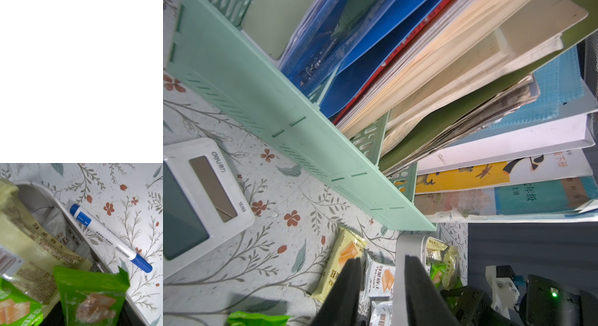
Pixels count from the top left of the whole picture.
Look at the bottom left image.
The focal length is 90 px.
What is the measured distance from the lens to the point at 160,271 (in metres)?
0.145

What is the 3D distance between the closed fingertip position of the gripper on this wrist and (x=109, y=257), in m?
0.057

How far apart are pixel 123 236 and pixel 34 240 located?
11.8cm

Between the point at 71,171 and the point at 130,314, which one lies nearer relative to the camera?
the point at 130,314

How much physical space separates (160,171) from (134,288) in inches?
7.49

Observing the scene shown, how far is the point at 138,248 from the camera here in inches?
5.45

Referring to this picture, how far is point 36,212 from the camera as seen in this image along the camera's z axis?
120 millimetres

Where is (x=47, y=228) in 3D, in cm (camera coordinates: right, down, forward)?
(-3.5, -1.6, 10.1)

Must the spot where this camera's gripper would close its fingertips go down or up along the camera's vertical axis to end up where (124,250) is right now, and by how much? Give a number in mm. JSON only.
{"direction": "up", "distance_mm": 41}

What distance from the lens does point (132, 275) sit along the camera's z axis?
13.9cm

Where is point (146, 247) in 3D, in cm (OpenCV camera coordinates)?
(10.9, 0.4, 14.0)

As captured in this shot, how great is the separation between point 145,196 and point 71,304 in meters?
0.174

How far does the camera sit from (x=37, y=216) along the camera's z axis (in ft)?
0.395

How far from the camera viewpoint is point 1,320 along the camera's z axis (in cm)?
8.6

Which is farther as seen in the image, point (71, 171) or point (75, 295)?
point (71, 171)

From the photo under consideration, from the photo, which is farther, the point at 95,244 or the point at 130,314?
the point at 95,244

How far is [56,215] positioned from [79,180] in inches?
2.43

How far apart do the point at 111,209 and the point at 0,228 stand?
0.122m

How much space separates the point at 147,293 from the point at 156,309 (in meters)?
0.036

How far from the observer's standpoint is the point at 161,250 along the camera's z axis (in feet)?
0.471

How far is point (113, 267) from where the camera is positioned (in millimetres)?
135

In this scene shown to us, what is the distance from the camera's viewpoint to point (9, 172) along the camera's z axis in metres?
0.117

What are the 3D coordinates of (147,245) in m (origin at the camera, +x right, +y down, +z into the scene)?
(0.111, 0.002, 0.140)

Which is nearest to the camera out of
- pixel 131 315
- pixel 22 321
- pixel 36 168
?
pixel 131 315

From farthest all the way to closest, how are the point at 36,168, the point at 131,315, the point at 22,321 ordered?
the point at 36,168 → the point at 22,321 → the point at 131,315

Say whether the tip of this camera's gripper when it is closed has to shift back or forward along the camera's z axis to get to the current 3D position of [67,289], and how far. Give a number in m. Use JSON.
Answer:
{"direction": "back", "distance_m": 0.039}

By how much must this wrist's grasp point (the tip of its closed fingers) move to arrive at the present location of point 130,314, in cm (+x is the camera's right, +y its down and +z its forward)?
(2.0, -0.5, -3.7)
